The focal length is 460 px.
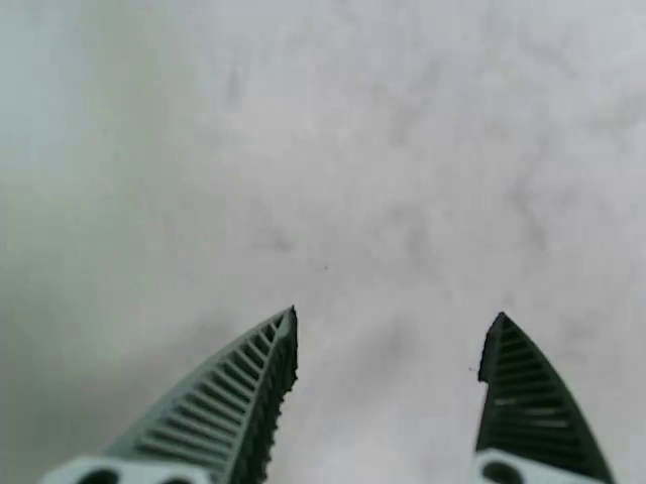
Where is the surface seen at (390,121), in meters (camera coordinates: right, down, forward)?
(0.022, -0.033, 0.132)

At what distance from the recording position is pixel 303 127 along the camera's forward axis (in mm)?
134

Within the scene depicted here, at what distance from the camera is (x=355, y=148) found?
13.3cm

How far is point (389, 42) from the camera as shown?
0.130m

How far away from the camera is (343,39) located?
5.16 inches

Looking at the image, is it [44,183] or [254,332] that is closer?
[254,332]

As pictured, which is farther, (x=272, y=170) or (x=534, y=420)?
(x=272, y=170)

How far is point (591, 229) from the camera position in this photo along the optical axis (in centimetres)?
12.9

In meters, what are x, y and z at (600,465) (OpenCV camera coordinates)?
(0.047, 0.037, 0.075)

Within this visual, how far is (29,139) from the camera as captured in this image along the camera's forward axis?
141 millimetres

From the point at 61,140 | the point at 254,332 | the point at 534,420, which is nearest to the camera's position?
the point at 534,420

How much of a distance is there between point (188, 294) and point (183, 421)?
0.187 ft

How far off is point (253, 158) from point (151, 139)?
0.031 m

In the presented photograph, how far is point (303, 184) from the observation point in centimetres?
13.5

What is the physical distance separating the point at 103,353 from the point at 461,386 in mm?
110

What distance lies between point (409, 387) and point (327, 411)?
0.026 m

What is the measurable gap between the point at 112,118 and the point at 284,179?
5.5 cm

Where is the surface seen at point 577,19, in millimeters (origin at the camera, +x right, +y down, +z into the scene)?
(72, -59, 125)

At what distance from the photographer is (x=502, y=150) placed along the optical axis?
0.425 ft

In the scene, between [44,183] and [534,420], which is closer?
[534,420]

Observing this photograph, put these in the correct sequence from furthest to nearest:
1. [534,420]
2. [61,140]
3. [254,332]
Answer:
[61,140] > [254,332] > [534,420]

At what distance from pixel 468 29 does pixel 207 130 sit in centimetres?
7.9

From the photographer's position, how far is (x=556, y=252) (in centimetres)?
13.0
